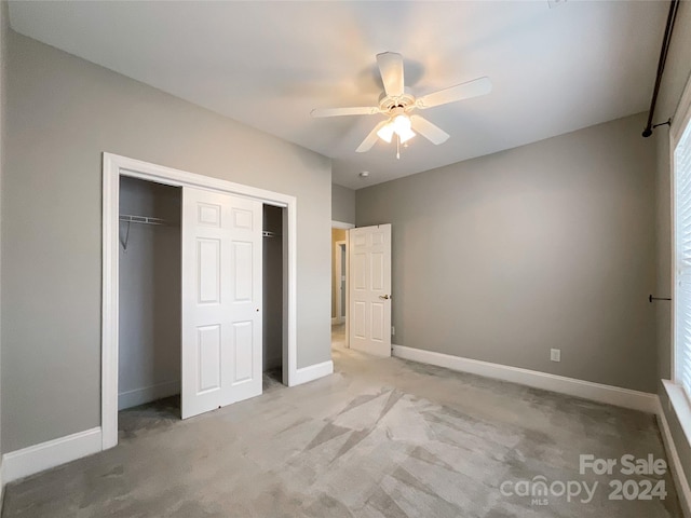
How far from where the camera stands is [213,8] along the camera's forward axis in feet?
5.72

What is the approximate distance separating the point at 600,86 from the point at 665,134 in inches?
23.7

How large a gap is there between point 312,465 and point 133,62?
10.2 feet

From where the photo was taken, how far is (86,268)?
2160 mm

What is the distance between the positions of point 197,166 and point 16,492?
2.48 m

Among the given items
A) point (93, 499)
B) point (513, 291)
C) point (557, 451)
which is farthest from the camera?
point (513, 291)

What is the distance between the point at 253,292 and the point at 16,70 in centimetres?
230

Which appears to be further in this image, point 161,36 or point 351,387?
point 351,387

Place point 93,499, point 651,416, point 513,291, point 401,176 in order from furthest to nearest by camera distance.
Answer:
point 401,176, point 513,291, point 651,416, point 93,499

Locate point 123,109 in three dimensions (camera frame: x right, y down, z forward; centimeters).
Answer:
(-172, -116, 235)

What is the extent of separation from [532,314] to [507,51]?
2.70 meters

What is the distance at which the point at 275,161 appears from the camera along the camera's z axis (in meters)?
3.37

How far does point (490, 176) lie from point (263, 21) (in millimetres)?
3090

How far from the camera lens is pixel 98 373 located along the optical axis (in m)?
2.19

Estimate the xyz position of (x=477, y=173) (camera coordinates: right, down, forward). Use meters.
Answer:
(1.72, -1.12, 3.94)

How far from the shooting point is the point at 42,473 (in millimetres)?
1934

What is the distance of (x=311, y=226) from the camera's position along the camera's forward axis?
3.73m

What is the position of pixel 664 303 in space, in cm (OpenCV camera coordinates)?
(252, 35, 240)

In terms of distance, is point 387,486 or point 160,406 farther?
point 160,406

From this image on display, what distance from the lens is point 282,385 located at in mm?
3461

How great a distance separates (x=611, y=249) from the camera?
3004 millimetres

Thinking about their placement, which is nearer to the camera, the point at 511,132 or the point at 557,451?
the point at 557,451

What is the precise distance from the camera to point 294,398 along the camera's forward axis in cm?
309
